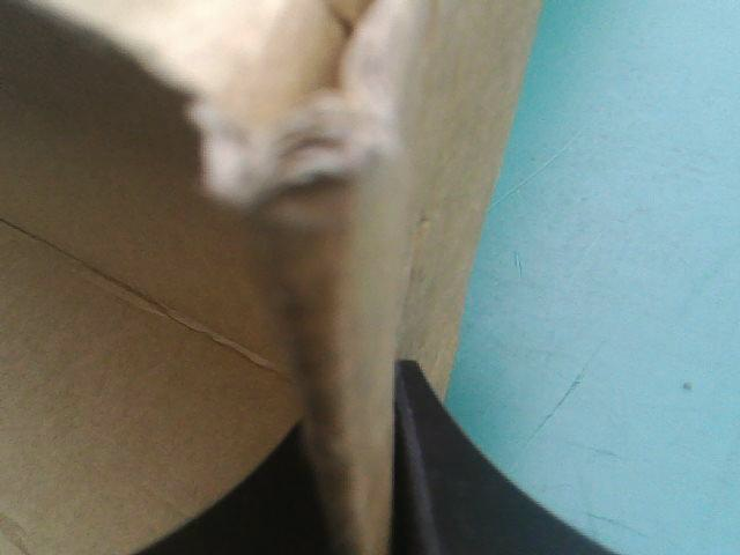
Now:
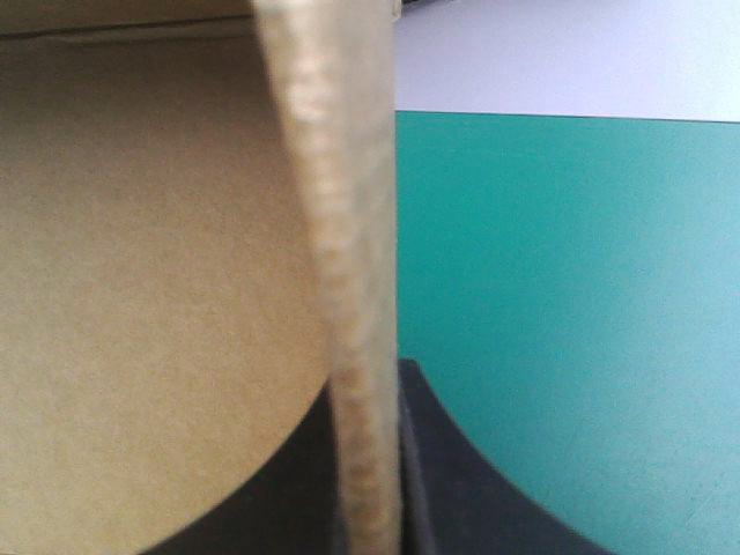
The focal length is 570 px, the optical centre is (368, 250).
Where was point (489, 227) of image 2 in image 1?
out of view
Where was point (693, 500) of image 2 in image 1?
[527, 160]
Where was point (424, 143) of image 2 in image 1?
out of view
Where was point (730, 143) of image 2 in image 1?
out of view
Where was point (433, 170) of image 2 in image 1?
out of view
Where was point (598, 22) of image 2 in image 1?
out of view
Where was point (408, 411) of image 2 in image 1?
on the gripper
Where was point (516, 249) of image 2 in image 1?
out of view
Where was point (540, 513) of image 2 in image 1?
on the gripper
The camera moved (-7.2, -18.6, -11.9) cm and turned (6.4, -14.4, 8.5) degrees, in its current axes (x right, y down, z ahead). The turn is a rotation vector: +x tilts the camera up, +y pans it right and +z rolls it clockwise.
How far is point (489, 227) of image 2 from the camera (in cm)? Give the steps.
In image 1: out of view, so can't triangulate
Depth by eye ≈ 54.6 cm
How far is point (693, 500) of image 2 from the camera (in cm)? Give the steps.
In image 1: (527, 160)
Lens distortion: small
Without the rotation = (527, 160) rotated by (-6.4, 14.4, -8.5) degrees = (680, 183)
Parallax in y = 183 − 500 = -317 px
Pixels from centre = 183 − 250 = -67 px
Depth = (focal length × move down − pixels from centre × move ahead) / parallax = (570 × (-18.6) − (-67) × (-11.9)) / (-317) = (-10602 − 797.3) / (-317) = -11399.3 / (-317) = 36.0 cm
